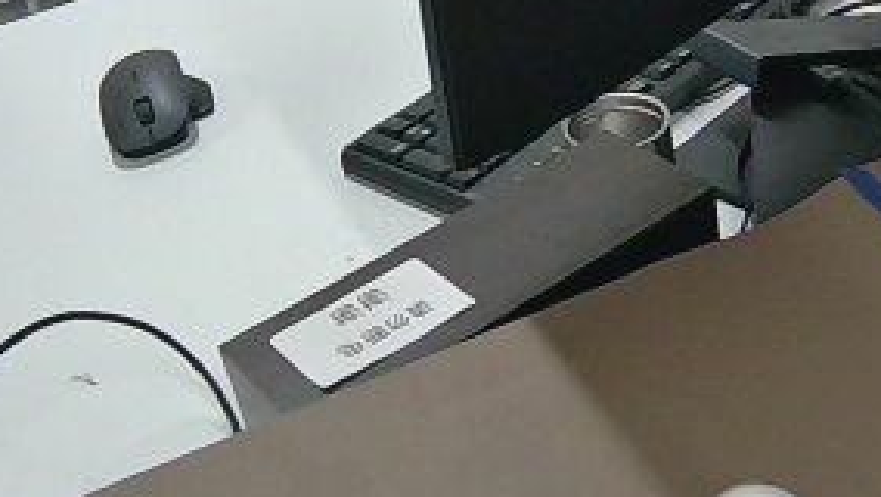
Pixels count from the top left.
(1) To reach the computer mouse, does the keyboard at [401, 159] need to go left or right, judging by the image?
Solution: left
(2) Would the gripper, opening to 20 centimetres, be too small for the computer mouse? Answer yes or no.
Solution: No.
